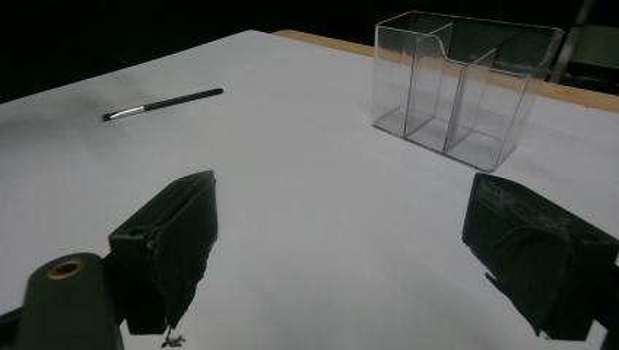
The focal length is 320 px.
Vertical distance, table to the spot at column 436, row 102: 0.05 m
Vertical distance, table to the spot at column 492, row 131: 0.04 m
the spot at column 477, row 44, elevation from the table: 0.08 m
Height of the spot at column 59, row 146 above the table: 0.00 m
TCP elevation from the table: 0.10 m
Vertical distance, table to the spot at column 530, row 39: 0.09 m
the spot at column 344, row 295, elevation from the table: 0.00 m
